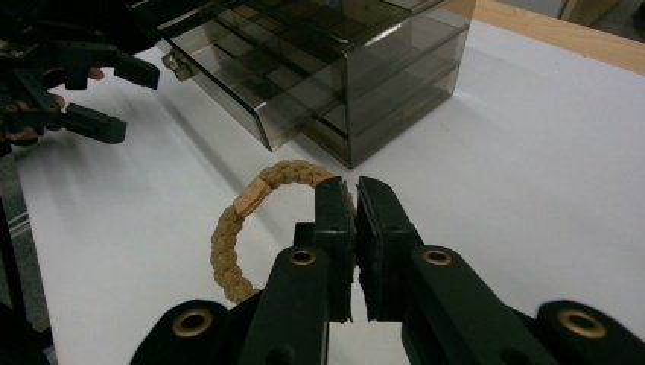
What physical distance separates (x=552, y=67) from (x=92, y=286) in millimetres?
444

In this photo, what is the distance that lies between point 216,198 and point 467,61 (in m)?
0.290

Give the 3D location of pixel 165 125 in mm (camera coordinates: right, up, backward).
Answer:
(-164, 59, -345)

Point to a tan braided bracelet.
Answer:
(244,221)

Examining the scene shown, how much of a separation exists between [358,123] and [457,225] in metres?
0.100

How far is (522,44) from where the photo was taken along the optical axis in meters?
0.353

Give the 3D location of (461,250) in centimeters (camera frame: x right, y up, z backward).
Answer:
(9.3, -4.5, -21.9)

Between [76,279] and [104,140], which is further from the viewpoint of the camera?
[104,140]

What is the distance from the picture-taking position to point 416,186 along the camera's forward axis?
0.257 meters

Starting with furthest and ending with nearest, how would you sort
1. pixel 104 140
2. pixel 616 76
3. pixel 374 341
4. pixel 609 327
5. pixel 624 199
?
pixel 616 76 → pixel 104 140 → pixel 624 199 → pixel 374 341 → pixel 609 327

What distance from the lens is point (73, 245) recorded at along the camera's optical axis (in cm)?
25.9

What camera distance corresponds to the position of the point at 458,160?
0.878 feet

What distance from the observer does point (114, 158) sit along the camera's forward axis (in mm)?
320

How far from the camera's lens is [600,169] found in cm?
24.6

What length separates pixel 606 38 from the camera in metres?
0.372

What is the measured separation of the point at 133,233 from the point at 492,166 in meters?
0.289

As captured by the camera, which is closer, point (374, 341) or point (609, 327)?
point (609, 327)

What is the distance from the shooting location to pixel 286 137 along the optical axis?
20.3cm
